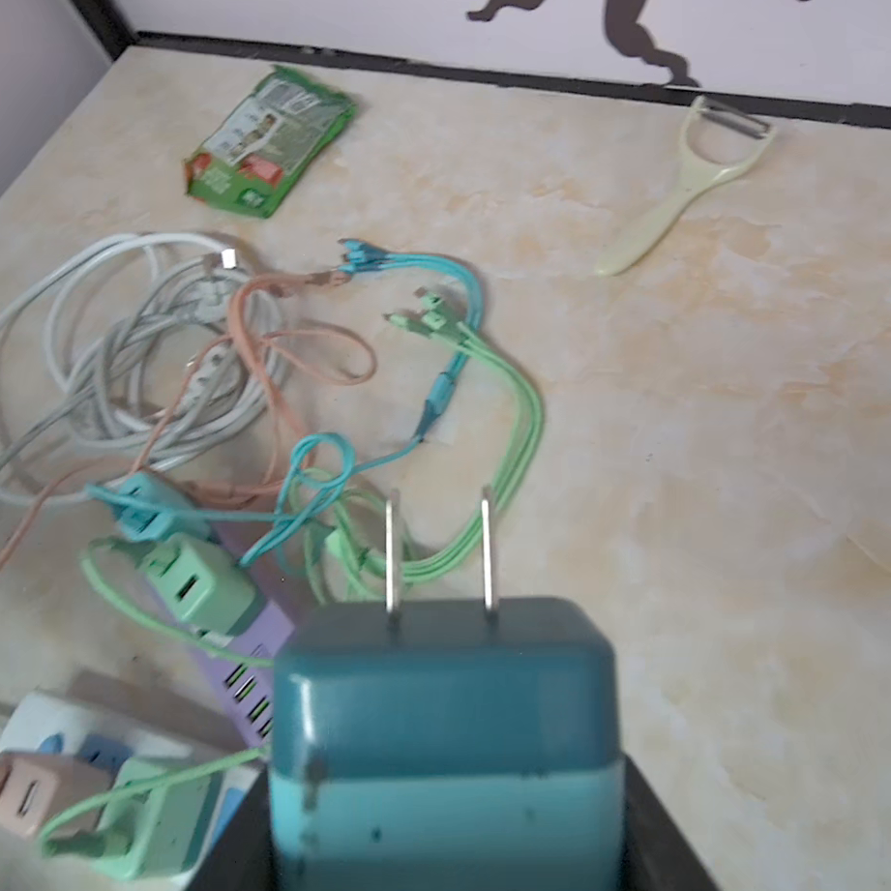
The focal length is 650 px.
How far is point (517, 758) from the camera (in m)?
0.07
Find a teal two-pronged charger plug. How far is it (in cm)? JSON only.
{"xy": [448, 774], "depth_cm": 7.2}
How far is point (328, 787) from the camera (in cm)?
7.2
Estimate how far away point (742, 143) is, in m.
0.43
